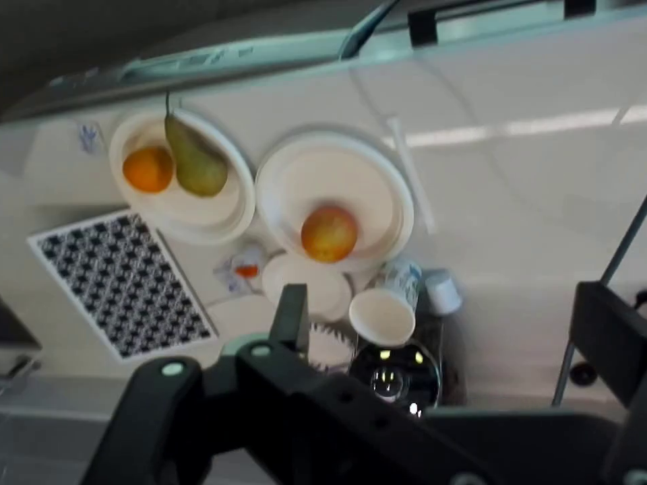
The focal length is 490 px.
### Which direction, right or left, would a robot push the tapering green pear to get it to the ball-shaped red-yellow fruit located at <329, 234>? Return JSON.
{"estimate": "right"}

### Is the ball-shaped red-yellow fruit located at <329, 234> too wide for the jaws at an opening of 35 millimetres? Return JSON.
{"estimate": true}

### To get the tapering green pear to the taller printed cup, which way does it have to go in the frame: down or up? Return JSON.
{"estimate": "down"}

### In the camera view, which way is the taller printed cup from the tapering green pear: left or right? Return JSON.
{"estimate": "right"}

